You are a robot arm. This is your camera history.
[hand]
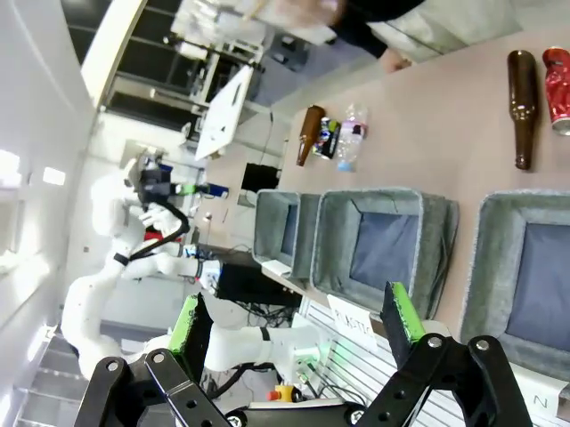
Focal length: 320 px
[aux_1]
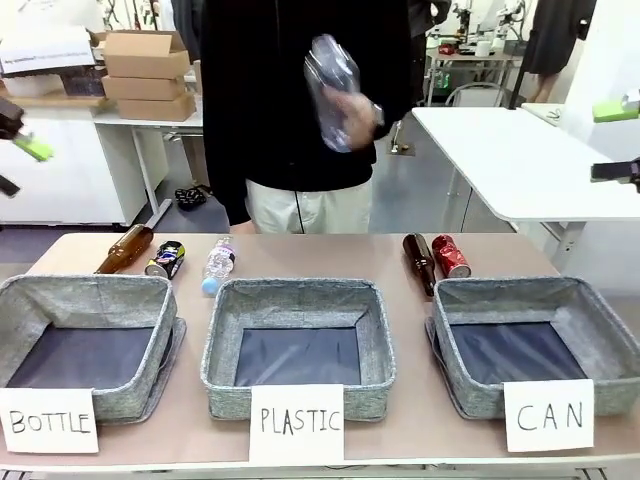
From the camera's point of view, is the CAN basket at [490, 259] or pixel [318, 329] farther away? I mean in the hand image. pixel [318, 329]
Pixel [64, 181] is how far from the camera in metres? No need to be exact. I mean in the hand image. around 3.8 metres
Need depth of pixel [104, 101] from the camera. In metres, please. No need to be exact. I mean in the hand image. around 5.0 metres
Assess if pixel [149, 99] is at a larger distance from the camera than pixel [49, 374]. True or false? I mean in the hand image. true
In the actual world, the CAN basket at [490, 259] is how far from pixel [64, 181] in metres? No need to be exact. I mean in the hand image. around 4.8 metres
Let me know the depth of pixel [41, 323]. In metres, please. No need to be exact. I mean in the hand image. around 3.1 metres
